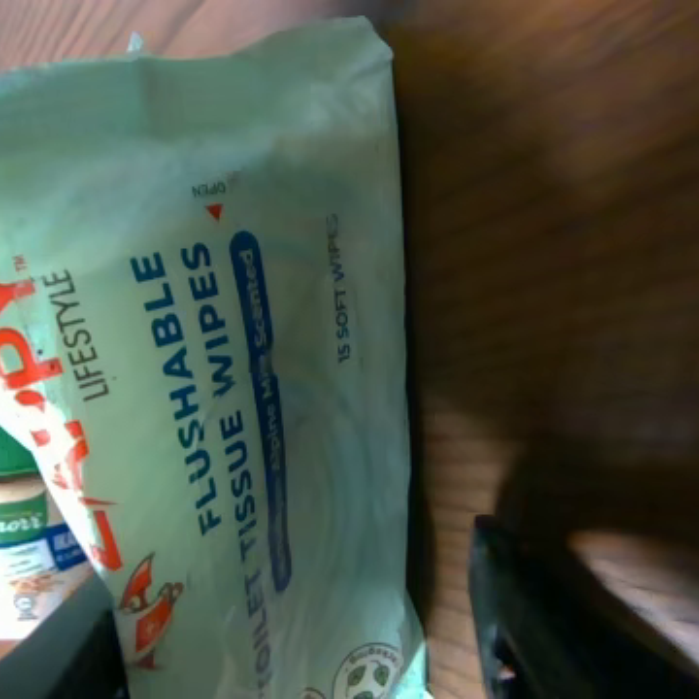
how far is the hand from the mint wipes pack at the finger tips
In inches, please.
2.3 inches.
